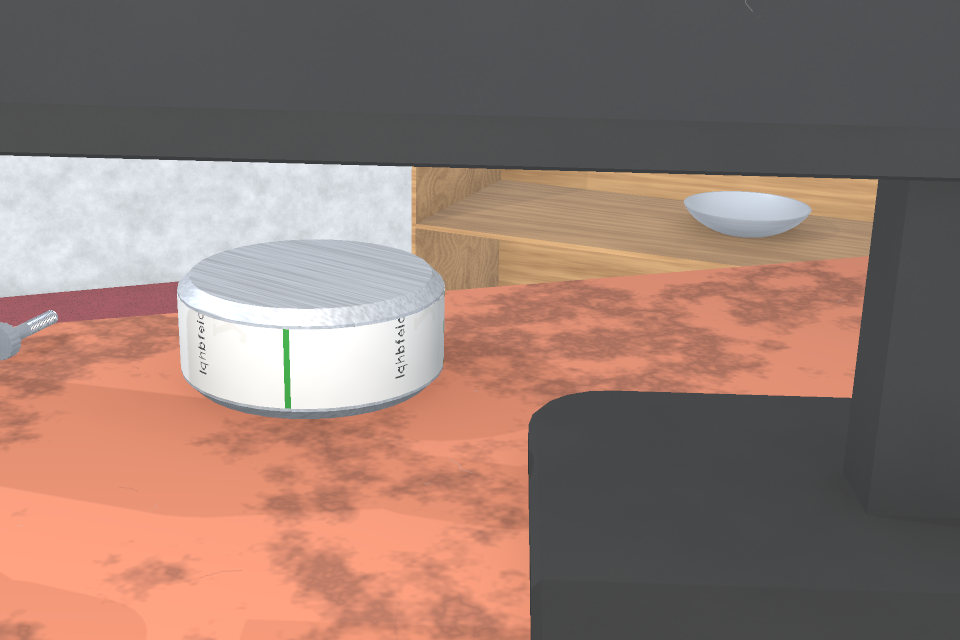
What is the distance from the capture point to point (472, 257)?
1.744 meters

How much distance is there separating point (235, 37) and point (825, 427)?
0.653 feet

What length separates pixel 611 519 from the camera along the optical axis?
318mm

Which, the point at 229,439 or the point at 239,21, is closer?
the point at 239,21

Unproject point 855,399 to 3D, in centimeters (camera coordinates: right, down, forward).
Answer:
(9.6, 2.0, 33.6)

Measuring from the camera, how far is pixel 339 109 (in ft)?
0.934

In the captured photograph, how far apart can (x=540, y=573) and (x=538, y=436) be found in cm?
7.5

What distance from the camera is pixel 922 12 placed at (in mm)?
275

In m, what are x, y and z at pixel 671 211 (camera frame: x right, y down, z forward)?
(0.240, -0.136, 1.648)

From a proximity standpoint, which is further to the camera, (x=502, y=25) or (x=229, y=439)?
(x=229, y=439)

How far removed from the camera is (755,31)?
277 millimetres

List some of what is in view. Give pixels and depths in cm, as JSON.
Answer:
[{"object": "bolt", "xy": [22, 332], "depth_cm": 44.4}]

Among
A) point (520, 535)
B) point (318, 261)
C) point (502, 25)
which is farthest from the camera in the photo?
point (318, 261)

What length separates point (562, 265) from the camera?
5.905ft

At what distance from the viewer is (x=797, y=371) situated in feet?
1.458

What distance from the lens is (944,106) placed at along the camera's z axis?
0.281 metres

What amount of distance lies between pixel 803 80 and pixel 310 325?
0.543ft

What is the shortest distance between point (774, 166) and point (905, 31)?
38mm
